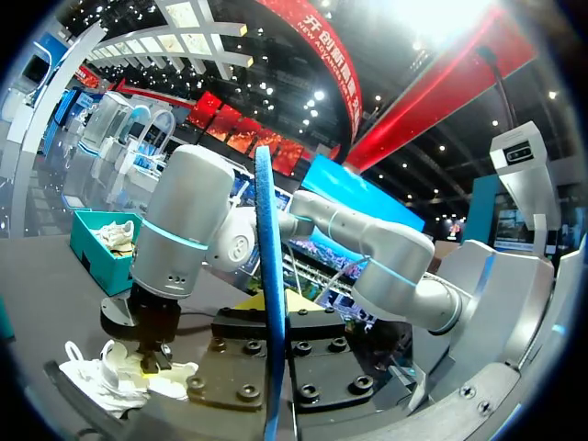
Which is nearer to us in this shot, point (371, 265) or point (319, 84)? point (371, 265)
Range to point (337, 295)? 2.40 m
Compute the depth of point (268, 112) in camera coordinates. 6.10 m
